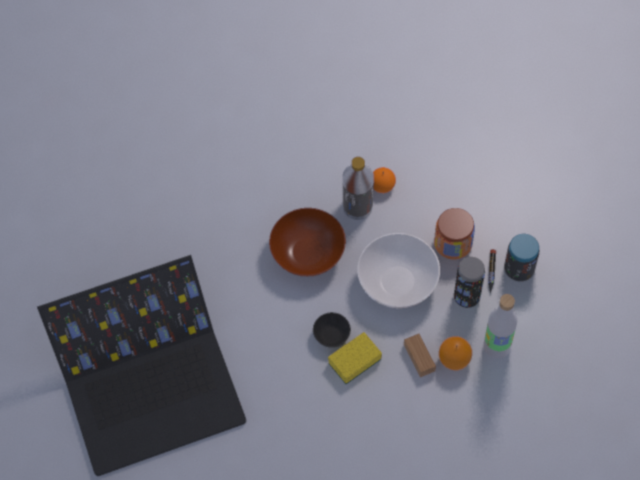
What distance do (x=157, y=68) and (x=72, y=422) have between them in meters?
0.915

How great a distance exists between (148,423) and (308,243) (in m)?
0.546

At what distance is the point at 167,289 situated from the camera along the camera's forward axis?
119.86 inches

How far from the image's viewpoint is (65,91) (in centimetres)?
344.9

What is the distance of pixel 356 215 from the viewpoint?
3.254 meters

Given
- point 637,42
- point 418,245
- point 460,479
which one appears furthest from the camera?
point 637,42

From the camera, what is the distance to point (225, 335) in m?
3.146

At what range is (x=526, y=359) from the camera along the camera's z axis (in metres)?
3.106

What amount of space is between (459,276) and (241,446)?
1.921 feet

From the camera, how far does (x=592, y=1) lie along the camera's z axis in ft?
11.624

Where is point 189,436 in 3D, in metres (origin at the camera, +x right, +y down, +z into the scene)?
(-0.275, 0.414, 3.027)

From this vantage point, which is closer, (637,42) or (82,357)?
(82,357)

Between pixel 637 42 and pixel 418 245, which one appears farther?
pixel 637 42

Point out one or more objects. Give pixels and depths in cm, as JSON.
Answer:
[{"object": "jar", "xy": [469, 282], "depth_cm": 305.4}]

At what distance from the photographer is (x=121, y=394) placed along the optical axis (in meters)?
3.072

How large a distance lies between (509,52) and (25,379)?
1.381 meters

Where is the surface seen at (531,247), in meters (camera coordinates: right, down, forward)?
(0.458, 0.016, 3.110)

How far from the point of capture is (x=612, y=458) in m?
3.000
